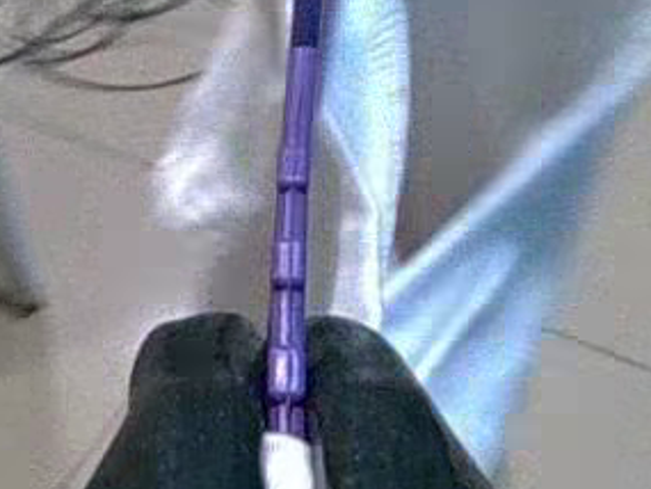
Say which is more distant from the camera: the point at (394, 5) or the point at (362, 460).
I think the point at (394, 5).
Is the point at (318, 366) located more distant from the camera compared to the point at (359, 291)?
No.
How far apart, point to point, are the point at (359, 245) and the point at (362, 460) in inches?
2 in
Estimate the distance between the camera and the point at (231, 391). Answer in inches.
Looks like 3 in.
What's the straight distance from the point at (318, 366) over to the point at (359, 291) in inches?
~1 in
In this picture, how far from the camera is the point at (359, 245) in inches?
Around 5 in.
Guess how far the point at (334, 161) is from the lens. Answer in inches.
Approximately 5 in.
